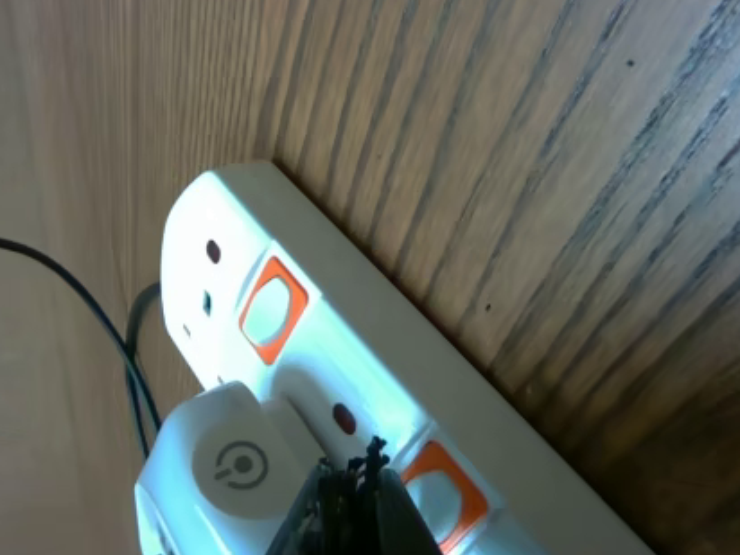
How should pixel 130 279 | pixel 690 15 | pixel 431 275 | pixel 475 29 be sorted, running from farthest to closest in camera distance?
pixel 130 279 → pixel 431 275 → pixel 475 29 → pixel 690 15

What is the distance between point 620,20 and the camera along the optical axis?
79 millimetres

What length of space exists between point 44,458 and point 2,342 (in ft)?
0.68

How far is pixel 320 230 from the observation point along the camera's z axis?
138mm

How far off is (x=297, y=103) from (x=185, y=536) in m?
0.10

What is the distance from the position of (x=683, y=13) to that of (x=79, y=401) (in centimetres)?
54.4

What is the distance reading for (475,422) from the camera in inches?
4.21

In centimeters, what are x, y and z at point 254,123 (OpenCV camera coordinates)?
(-3.1, -4.2, 15.9)

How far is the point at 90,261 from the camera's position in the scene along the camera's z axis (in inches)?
13.25

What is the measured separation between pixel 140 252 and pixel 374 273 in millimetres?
169

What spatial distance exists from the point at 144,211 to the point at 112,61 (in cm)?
5.9

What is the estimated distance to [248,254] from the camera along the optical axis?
5.33 inches

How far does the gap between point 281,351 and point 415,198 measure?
4.5 centimetres

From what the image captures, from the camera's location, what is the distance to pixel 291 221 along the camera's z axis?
13.8 cm

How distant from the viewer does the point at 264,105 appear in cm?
15.2

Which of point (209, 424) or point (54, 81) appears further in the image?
point (54, 81)

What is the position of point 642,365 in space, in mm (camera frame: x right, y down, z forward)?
(42, 14, 90)

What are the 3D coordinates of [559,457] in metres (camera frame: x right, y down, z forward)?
(0.035, 0.033, 0.106)

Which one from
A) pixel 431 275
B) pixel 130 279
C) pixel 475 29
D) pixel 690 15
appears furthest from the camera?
pixel 130 279

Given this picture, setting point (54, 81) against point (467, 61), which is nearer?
point (467, 61)

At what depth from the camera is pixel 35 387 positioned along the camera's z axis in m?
0.54

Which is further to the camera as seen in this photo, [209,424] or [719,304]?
[209,424]

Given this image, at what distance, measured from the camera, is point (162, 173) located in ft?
0.71
